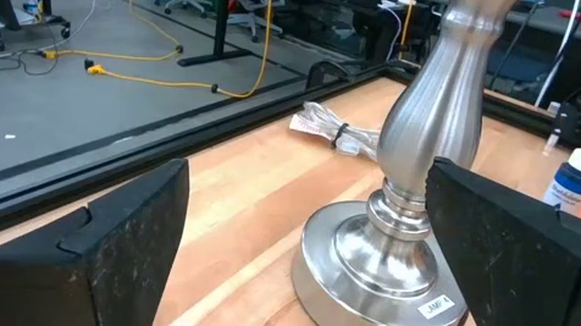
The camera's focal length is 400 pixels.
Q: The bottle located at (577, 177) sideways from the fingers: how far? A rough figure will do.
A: right 292 millimeters
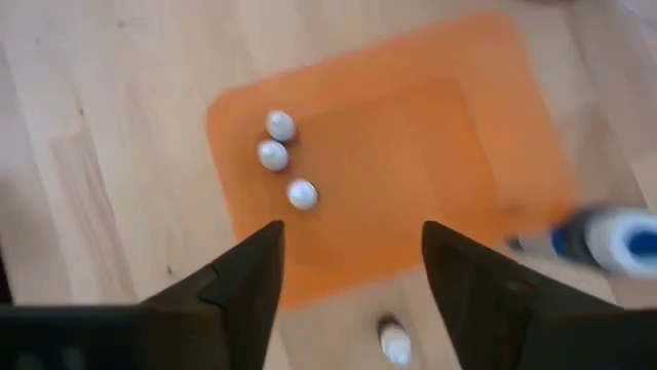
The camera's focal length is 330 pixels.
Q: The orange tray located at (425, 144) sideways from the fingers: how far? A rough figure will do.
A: right 62 millimeters
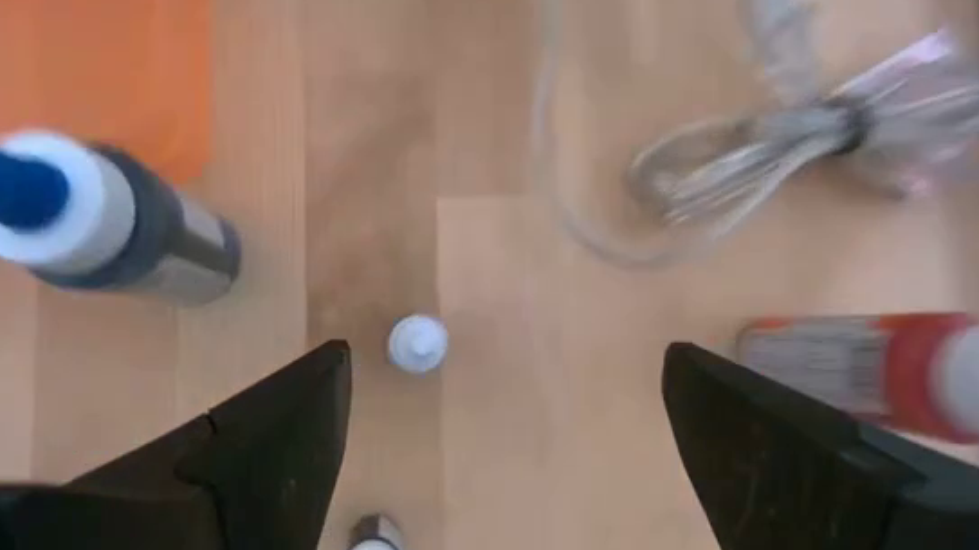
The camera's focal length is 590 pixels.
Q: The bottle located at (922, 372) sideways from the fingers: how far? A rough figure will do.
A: right 109 millimeters
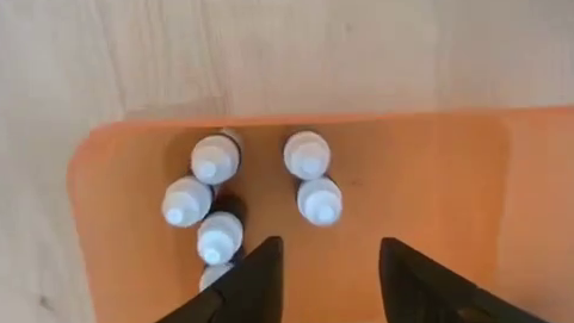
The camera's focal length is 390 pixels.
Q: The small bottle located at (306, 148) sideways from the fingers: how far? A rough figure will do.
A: left 8 millimeters
